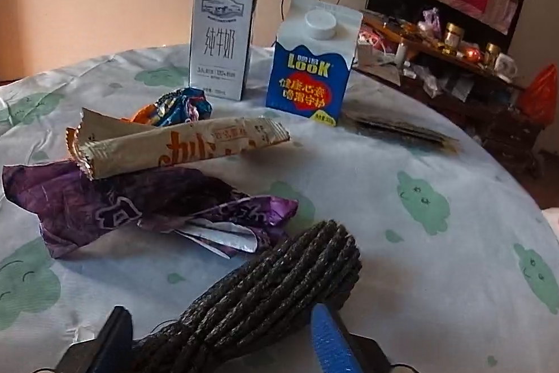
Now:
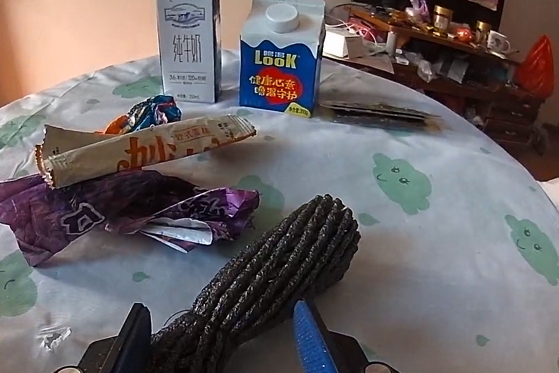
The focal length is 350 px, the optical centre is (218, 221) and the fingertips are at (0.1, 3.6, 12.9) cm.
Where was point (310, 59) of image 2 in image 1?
[343, 70]
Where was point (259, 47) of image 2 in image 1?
[294, 51]
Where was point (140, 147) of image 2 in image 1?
[181, 142]
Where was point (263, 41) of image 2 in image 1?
[299, 46]
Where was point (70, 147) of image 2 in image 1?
[108, 135]
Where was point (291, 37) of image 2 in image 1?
[326, 45]
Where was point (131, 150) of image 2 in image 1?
[172, 145]
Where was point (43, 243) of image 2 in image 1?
[71, 235]
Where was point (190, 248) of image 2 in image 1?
[232, 254]
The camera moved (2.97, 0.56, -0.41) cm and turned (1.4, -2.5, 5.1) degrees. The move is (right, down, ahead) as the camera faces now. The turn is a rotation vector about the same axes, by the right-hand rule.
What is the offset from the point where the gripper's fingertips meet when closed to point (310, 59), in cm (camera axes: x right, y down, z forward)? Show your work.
Same point in image 1: (343, 70)
Lens distortion: too large to triangulate
Estimated depth ~ 28.6 cm
Right of the camera ~ 8.4 cm
Down from the camera ~ -14.7 cm
Offset = (right, down, depth) - fingertips = (8.4, -14.7, 28.6) - (0.1, 3.6, 12.9) = (8.3, -18.3, 15.7) cm
Between the fingers? no
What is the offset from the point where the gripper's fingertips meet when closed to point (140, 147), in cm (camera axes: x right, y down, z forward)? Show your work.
Same point in image 1: (181, 142)
Lens distortion: small
With the camera's turn undone = (181, 142) rotated by (-1.4, 2.5, -5.1) degrees = (190, 154)
Parallax in x = 190 - 140 = 50 px
Pixels from centre = 190 - 218 = -28 px
Depth = (focal length * move right - pixels from centre * move ahead) / parallax = (350 * 2.97 - (-28) * (-0.41)) / 50 = (1039.5 - 11.48) / 50 = 1028.02 / 50 = 20.6 cm
Right of the camera ~ -4.7 cm
Down from the camera ~ -4.5 cm
Offset = (right, down, depth) - fingertips = (-4.7, -4.5, 20.6) - (0.1, 3.6, 12.9) = (-4.8, -8.1, 7.7) cm
Between the fingers? no
